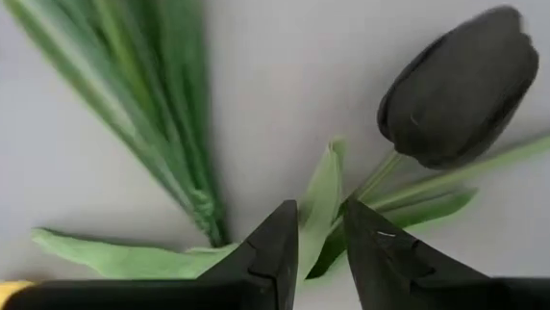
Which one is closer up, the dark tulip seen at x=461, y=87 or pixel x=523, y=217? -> The dark tulip seen at x=461, y=87.
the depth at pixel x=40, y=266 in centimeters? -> 16.9 cm.
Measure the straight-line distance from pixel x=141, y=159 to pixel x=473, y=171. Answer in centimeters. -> 13.0 cm.
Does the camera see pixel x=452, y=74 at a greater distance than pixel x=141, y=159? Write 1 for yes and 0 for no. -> 0
